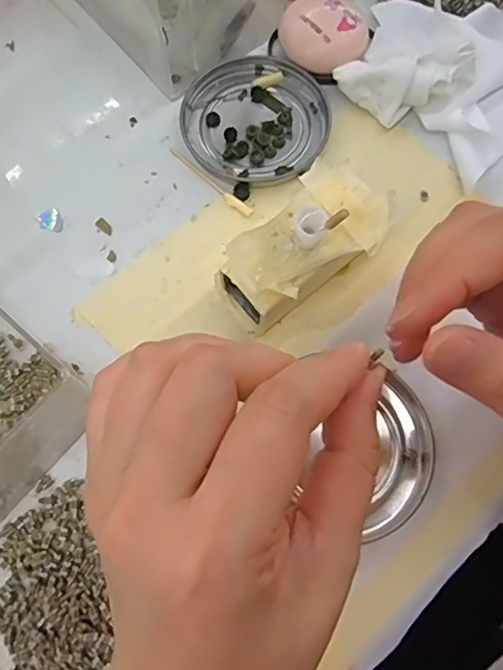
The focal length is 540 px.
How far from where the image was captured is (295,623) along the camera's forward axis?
0.476ft

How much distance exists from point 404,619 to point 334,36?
28.4 centimetres

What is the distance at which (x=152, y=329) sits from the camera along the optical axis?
0.862 ft

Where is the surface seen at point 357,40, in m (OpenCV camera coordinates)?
(0.058, -0.161, 0.289)

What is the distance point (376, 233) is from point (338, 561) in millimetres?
139

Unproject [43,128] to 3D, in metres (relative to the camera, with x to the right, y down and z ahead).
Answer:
(-0.116, -0.115, 0.290)

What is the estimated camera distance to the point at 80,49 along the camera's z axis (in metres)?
0.31

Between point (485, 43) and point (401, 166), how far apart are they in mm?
86

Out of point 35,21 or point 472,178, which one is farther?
point 35,21

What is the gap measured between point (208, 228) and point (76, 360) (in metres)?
0.09

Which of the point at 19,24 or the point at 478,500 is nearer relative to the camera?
the point at 478,500

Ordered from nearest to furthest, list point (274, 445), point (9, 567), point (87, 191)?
point (274, 445)
point (9, 567)
point (87, 191)

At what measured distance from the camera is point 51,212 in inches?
10.92

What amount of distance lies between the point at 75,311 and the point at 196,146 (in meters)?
0.11

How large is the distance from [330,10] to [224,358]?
23.9cm

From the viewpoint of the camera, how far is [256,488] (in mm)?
128

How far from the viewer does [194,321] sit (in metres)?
0.27

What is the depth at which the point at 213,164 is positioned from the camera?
28.7 centimetres

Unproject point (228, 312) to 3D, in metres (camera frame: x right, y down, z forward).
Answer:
(-0.012, -0.012, 0.266)

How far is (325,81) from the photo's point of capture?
0.969ft

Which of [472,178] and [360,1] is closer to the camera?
[472,178]

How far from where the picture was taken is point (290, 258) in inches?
9.39

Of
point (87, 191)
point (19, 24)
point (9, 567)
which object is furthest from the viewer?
point (19, 24)
